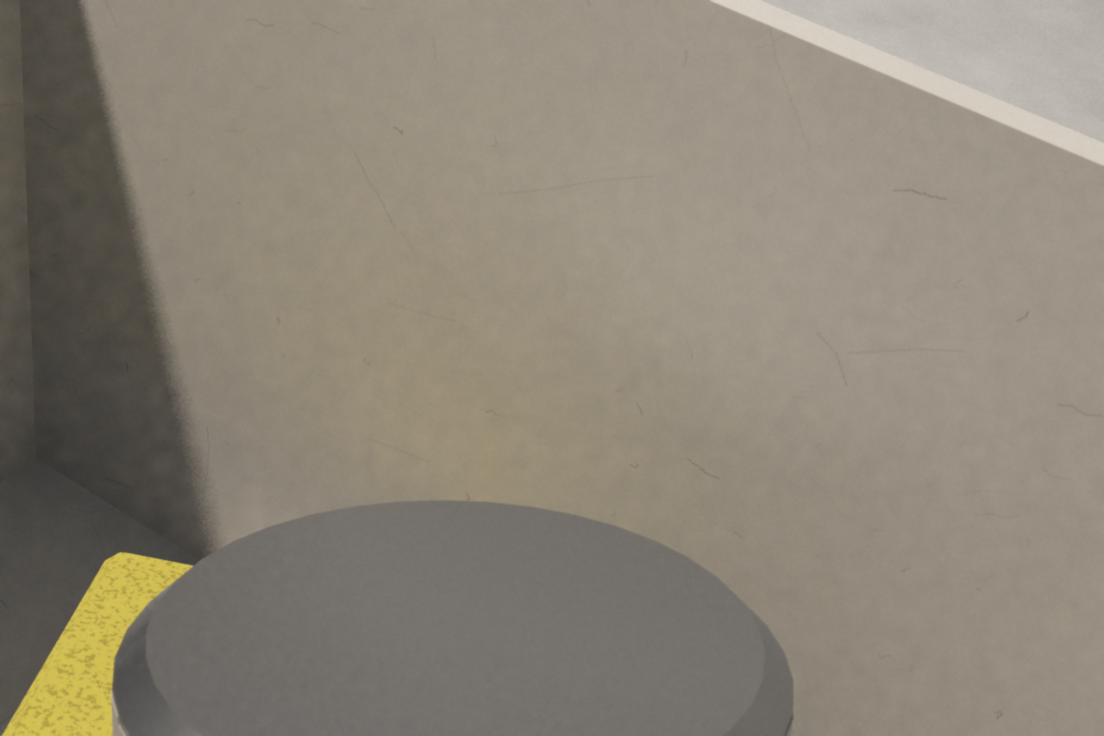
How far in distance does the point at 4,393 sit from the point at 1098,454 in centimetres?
22.9

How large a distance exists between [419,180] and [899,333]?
0.276 ft

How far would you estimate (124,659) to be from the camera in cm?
20.4

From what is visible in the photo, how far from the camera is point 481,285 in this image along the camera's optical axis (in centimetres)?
27.9

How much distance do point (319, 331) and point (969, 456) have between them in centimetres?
12.2

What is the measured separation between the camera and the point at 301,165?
28.8 centimetres

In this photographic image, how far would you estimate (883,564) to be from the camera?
26.1 centimetres

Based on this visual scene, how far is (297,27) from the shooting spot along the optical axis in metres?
0.274

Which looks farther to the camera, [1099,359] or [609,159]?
[609,159]

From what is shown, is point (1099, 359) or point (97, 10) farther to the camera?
point (97, 10)

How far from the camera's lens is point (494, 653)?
20.5 centimetres

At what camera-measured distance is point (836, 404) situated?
0.824ft

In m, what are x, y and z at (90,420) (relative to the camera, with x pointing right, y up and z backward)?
(-0.099, -0.011, -0.358)

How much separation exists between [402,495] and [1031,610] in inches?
4.72

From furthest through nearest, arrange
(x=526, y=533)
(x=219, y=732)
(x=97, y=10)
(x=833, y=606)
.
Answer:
(x=97, y=10), (x=833, y=606), (x=526, y=533), (x=219, y=732)

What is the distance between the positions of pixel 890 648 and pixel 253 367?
13.2 cm

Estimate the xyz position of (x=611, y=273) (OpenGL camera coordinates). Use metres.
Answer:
(0.009, 0.015, -0.263)

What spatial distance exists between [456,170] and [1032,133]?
0.310 feet

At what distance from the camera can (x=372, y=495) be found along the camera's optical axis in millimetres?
320

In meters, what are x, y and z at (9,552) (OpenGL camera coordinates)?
(-0.115, -0.039, -0.354)

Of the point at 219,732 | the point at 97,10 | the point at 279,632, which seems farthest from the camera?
the point at 97,10

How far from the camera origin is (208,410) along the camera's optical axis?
33.5cm
